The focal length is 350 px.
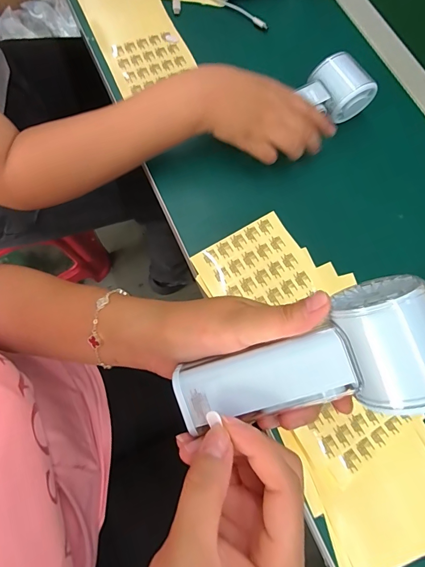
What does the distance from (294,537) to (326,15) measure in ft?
1.911

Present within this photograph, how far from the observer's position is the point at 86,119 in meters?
0.320

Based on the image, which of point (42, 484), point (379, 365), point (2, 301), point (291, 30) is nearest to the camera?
point (379, 365)

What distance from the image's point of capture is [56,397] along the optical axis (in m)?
0.408

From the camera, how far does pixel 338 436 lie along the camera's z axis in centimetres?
34.3

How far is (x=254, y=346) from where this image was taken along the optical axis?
0.712 ft

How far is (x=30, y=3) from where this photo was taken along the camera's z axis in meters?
0.915

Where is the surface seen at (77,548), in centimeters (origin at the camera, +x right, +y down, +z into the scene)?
(-13.2, 24.8, 37.1)

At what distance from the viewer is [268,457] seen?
19.4 centimetres

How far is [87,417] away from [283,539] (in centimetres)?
31.3

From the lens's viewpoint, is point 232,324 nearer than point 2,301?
Yes

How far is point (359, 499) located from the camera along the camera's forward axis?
342 millimetres

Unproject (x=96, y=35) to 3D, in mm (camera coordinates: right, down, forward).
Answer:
(-153, -327, 414)

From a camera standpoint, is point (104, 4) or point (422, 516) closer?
point (422, 516)

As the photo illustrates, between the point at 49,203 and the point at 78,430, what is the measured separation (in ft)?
0.838

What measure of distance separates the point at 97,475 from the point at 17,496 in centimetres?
18.7

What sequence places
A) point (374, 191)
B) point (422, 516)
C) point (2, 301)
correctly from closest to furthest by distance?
point (2, 301)
point (422, 516)
point (374, 191)

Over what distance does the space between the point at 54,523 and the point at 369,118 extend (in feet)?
1.639

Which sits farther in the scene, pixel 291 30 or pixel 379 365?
pixel 291 30

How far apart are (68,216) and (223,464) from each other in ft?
1.550

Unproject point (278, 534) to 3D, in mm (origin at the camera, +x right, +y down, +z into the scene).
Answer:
(30, 115, 188)

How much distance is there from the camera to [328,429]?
34.2 cm

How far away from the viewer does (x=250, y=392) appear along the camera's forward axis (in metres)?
0.215
